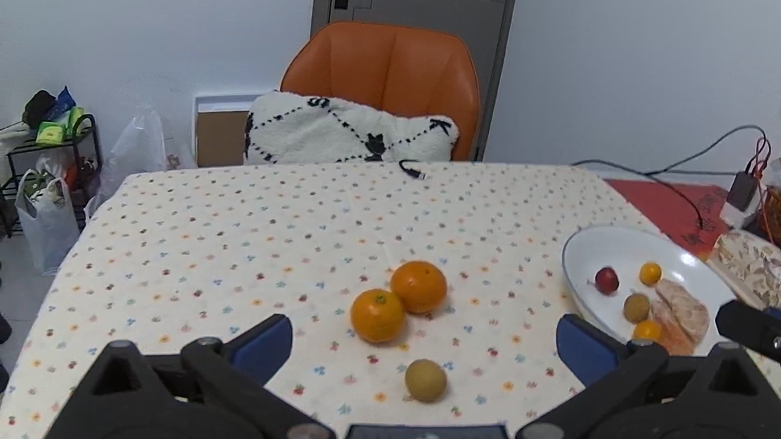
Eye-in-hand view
Width-wise, the small brown-green fruit at (426, 380) comes in at 2.7cm.
Measured from the camera, the closer of the small brown-green fruit at (426, 380) and the white cushion at (350, 132) is the small brown-green fruit.
The real-world distance between the small brown-green fruit at (426, 380) and the orange chair at (388, 78) is approximately 86.0cm.
